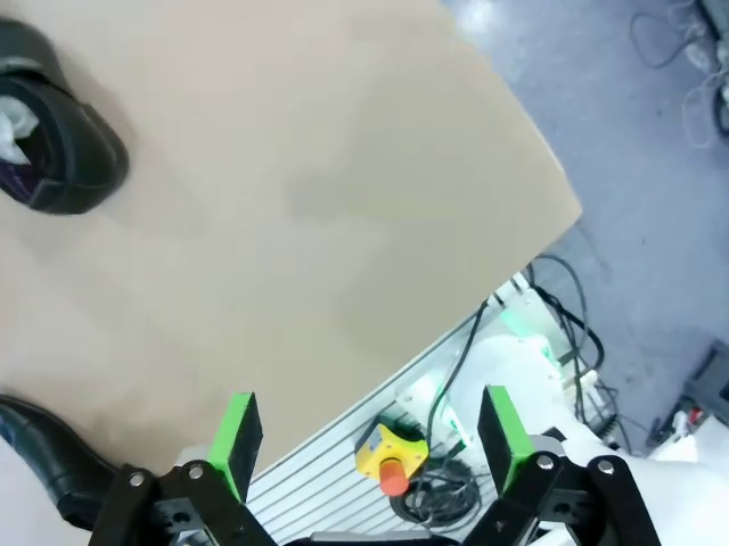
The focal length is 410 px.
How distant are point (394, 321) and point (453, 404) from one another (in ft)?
0.748

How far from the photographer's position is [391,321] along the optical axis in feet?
1.219

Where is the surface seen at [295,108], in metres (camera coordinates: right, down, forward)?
(-0.052, -0.132, 0.298)

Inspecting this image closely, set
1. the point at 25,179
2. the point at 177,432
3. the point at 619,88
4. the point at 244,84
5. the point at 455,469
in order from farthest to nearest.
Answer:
the point at 619,88, the point at 455,469, the point at 177,432, the point at 244,84, the point at 25,179

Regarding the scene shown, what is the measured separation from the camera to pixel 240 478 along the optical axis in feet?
0.356

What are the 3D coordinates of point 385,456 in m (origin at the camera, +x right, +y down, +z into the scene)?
(0.031, 0.239, 0.533)

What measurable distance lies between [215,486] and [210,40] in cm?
30.7

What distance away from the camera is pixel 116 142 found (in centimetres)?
27.7

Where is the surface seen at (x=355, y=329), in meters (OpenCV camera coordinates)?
(-0.006, 0.043, 0.370)

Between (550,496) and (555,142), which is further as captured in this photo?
(555,142)

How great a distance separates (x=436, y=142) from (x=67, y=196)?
0.914 ft

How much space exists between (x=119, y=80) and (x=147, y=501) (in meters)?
0.319

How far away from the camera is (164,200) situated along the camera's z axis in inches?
12.16

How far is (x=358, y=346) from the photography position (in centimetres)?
37.7

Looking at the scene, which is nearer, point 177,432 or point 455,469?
point 177,432

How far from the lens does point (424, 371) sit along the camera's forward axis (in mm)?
548

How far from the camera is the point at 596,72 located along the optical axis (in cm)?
113.2

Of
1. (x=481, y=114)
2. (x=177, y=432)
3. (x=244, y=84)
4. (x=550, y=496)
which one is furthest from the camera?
(x=177, y=432)

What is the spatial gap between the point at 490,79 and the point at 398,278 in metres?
0.188

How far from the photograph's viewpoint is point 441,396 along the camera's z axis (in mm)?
533

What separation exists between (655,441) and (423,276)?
7.925 feet

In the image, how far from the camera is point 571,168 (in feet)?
4.100

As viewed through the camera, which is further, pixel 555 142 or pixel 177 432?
pixel 555 142
